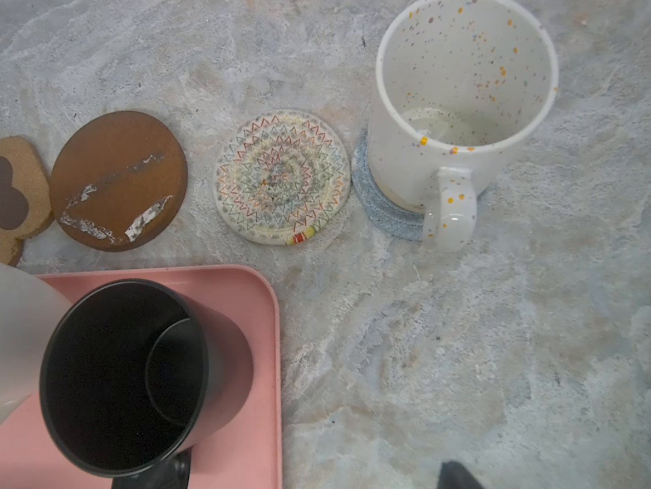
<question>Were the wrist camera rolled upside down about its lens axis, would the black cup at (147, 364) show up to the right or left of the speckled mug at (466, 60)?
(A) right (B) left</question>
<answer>A</answer>
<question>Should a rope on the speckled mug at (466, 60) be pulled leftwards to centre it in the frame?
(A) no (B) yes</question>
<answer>B</answer>
